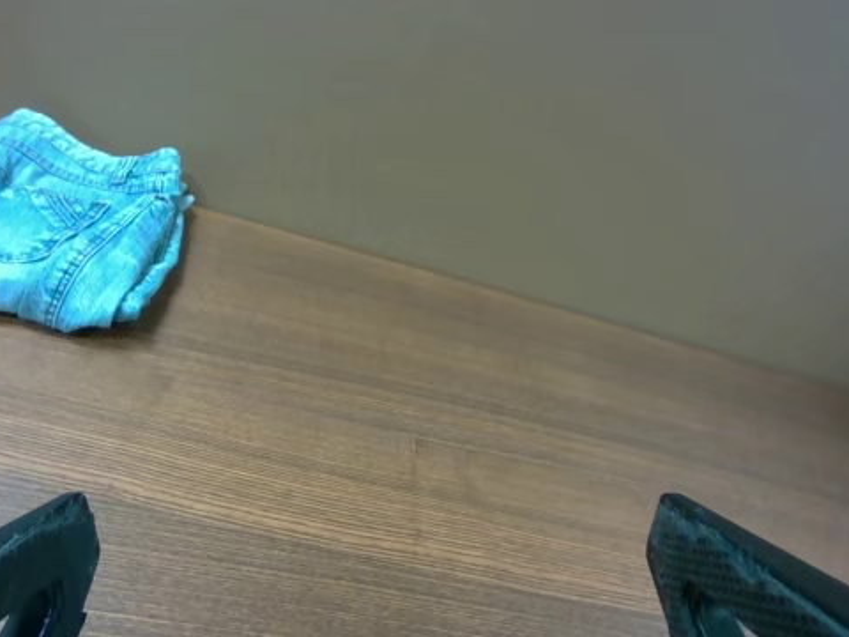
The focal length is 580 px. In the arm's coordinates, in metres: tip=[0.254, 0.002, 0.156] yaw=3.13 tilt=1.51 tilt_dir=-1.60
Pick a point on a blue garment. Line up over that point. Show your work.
Blue garment: pixel (20, 223)
Where the gripper would land: below the picture
Gap right in the picture ~ -0.231 m
Gap up in the picture ~ 0.331 m
Picture right, in the arm's axes = (cos(yaw), sin(yaw)) = (cos(3.13), sin(3.13)) = (-1.000, 0.012)
Picture up, in the arm's axes = (-sin(yaw), cos(yaw)) = (-0.012, -1.000)
Move = gap right * picture right + gap up * picture up = -0.231 * (-1.000, 0.012) + 0.331 * (-0.012, -1.000) = (0.227, -0.334) m
New position = tip + move = (0.254, 0.002) + (0.227, -0.334) = (0.481, -0.332) m
Distance to move = sqrt(0.227**2 + (-0.334)**2) = 0.404 m
Lined up to begin with (within 0.02 m)? 0.404 >= 0.02, so no
